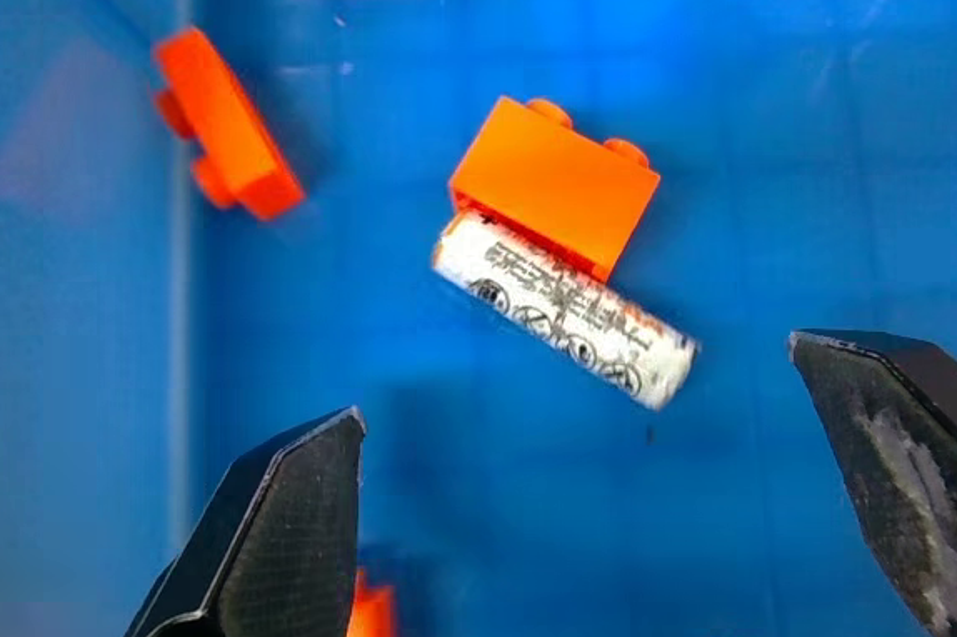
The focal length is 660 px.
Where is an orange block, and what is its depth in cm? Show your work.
Pixel: (556, 189)
Edges: (474, 141), (637, 222)
Span in pixels = √((637 - 474)² + (222 - 141)²) = 182 px
Real span ≈ 3.2 cm
Distance from the camera = focal length · real span / span in pixels = 660 · 3.2 / 182 = 11.6 cm
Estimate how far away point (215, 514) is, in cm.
7.2
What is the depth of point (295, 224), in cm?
12.2
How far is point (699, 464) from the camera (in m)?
0.122
